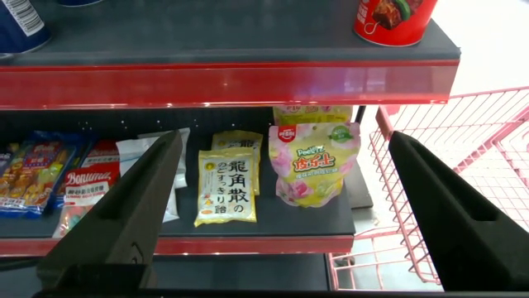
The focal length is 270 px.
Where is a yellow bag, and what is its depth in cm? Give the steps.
Position in the image: (226, 199)
Opposite edges: (198, 187), (252, 185)
Size in pixels = √((252 − 198)² + (187 − 185)²) = 54 px
Actual size ≈ 12.6 cm
Distance = focal length × actual size / size in pixels = 270 × 12.6 / 54 = 63.0 cm
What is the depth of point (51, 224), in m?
0.59
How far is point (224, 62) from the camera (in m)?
0.24
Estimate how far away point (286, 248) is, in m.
0.62
